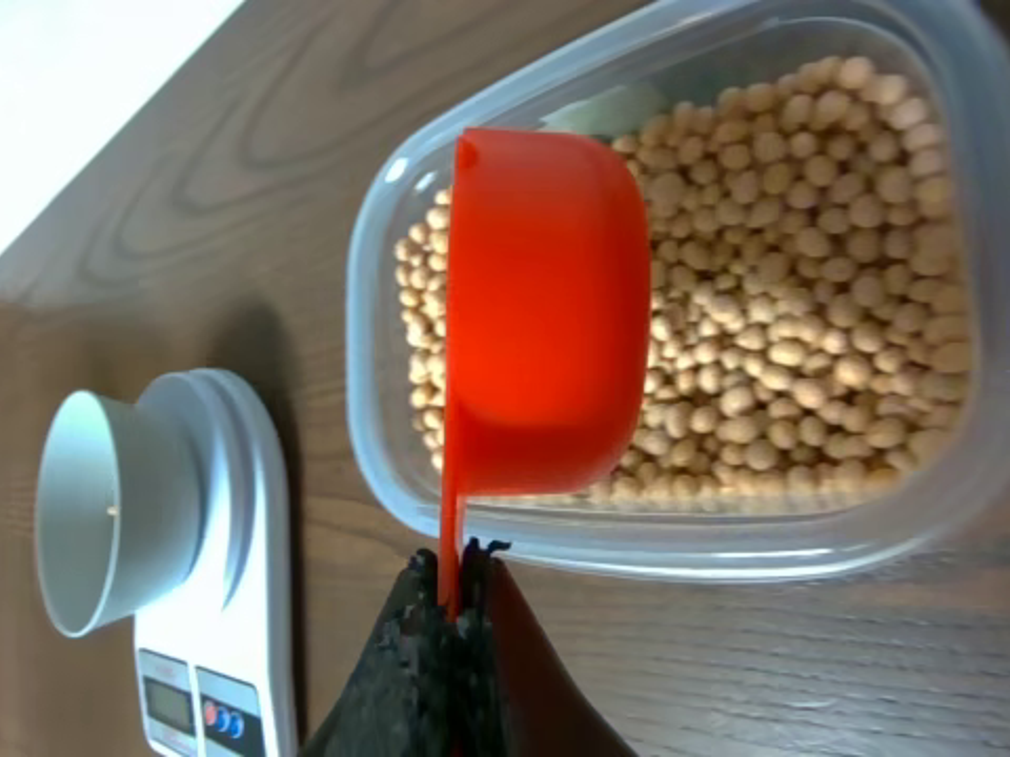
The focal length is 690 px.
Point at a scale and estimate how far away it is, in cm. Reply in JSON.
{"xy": [215, 623], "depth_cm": 35.5}
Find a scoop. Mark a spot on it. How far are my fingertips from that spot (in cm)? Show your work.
Where the fingertips would meet: pixel (433, 625), depth ≈ 9.5 cm
Scoop: pixel (548, 259), depth ≈ 9.5 cm
Ahead = object depth - fingertip depth = 9.5 - 9.5 = 0.0 cm
Right of the fingertips ≈ 1.6 cm
Down from the fingertips ≈ -5.1 cm
Distance = √(ahead² + right² + down²) = √(0.0² + 1.6² + (-5.1)²) = 5.3 cm
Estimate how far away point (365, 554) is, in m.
0.31
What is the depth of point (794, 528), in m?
0.12
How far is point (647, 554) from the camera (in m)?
0.14
